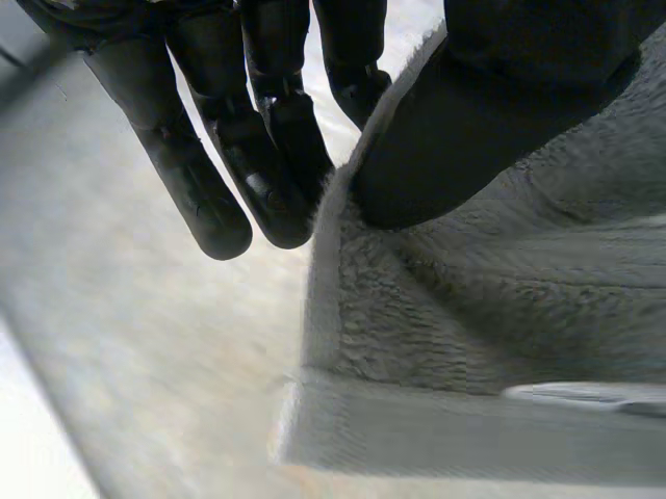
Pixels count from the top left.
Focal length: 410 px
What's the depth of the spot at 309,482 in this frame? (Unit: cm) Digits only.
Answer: 50.8
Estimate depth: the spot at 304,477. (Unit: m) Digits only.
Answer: 0.512
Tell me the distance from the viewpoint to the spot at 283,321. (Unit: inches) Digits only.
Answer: 23.5
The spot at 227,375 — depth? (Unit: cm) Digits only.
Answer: 58.7
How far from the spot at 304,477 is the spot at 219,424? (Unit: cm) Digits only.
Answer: 14.1
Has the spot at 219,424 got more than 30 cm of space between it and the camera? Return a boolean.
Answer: True
